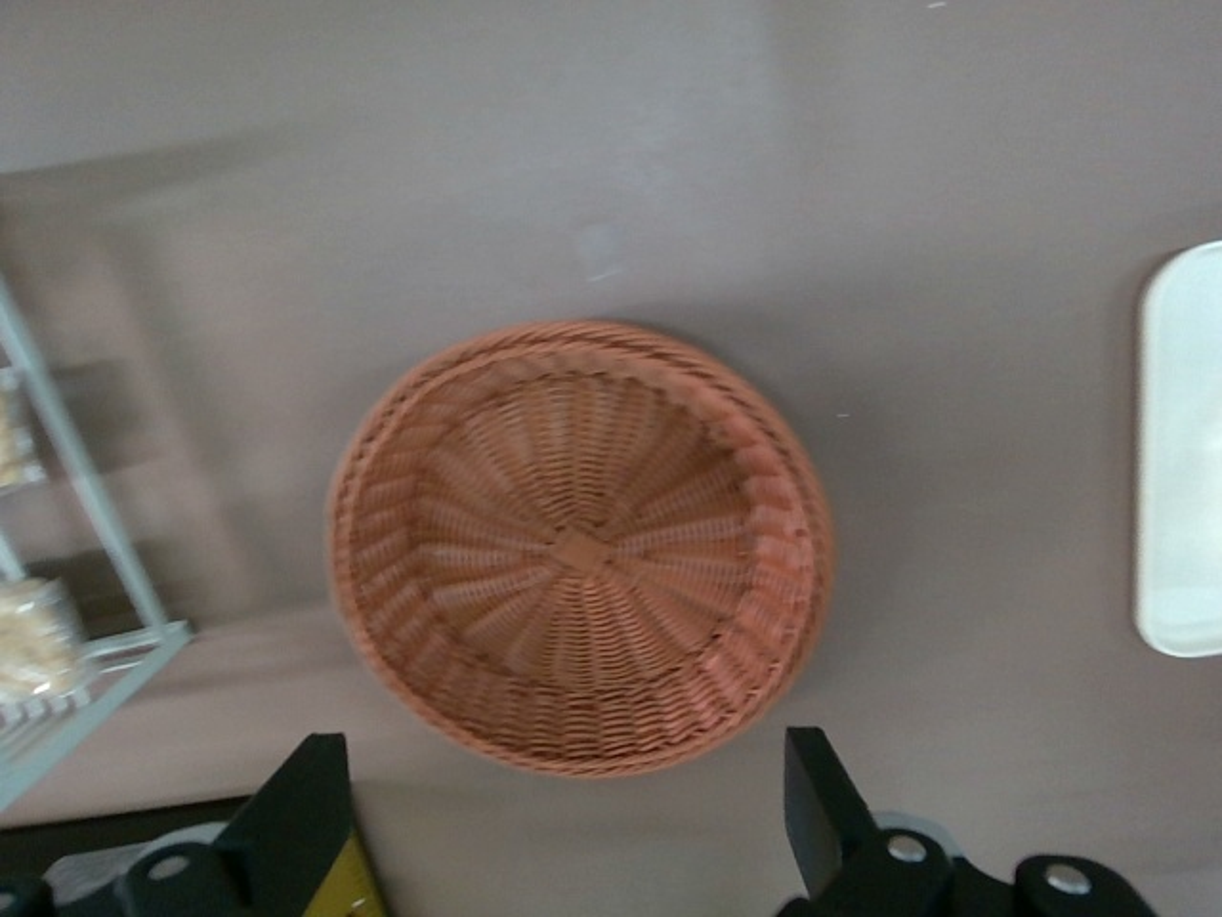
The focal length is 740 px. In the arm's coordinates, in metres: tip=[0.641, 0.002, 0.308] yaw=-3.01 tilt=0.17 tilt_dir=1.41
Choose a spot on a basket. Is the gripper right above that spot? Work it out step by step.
Basket: pixel (583, 526)
Where the gripper would land: (617, 396)
Error right in the image ≈ -0.022 m
Error up in the image ≈ -0.083 m
Image right, in the arm's axes = (cos(yaw), sin(yaw)) = (cos(-3.01), sin(-3.01)) = (-0.991, -0.131)
Image up, in the arm's axes = (-sin(yaw), cos(yaw)) = (0.131, -0.991)
Move = error right * image right + error up * image up = -0.022 * (-0.991, -0.131) + (-0.083) * (0.131, -0.991) = (0.011, 0.085) m
Goal = tip + move = (0.641, 0.002) + (0.011, 0.085) = (0.652, 0.087) m
Length of the move = sqrt(0.011^2 + 0.085^2) = 0.086 m
Lined up (within 0.02 m)? 0.086 >= 0.02, so no
